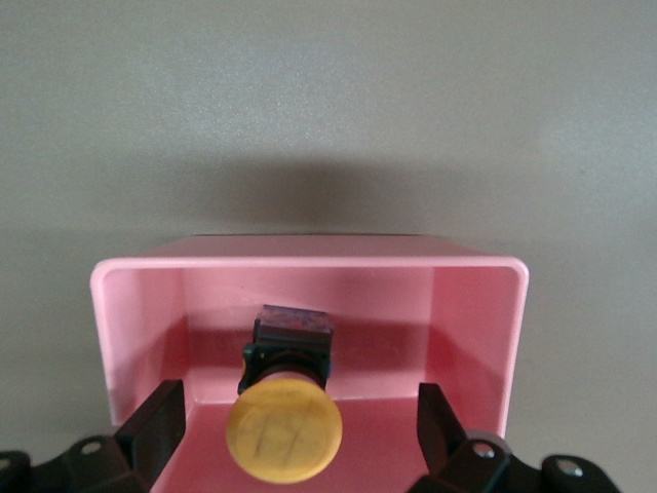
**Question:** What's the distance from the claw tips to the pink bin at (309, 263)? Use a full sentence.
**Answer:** The pink bin at (309, 263) sits 6.4 centimetres from the gripper's fingertips.

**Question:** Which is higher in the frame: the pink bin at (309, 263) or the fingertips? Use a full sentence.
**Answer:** In the frame, the pink bin at (309, 263) appears higher than the fingertips.

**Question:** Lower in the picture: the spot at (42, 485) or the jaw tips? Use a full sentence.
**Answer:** In the picture, the spot at (42, 485) appears lower than the jaw tips.

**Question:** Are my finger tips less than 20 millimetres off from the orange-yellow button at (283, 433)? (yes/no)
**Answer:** No

